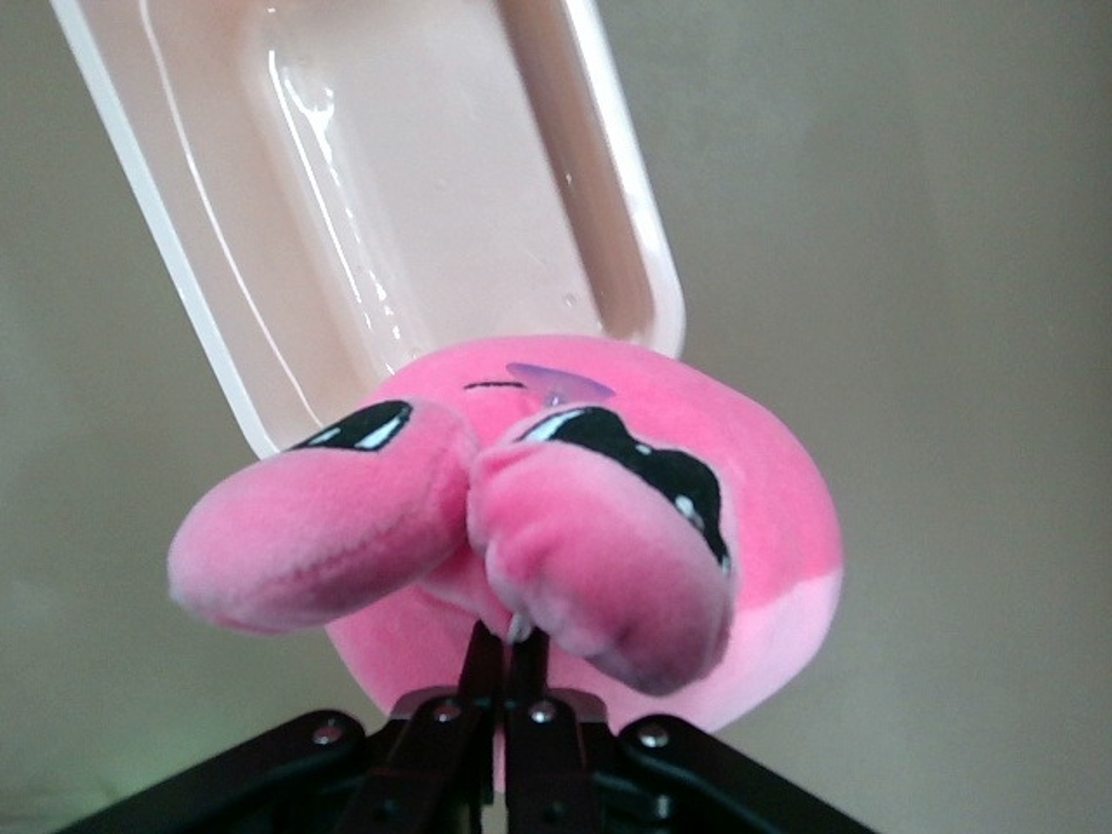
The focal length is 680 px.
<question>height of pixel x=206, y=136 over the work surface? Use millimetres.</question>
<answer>approx. 65mm</answer>
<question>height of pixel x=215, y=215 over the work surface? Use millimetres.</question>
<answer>approx. 90mm</answer>
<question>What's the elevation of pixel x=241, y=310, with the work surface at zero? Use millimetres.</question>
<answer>approx. 106mm</answer>
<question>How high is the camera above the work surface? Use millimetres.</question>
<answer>approx. 474mm</answer>
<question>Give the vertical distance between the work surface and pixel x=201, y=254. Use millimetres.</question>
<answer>approx. 118mm</answer>
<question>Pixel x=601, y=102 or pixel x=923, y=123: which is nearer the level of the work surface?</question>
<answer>pixel x=923, y=123</answer>
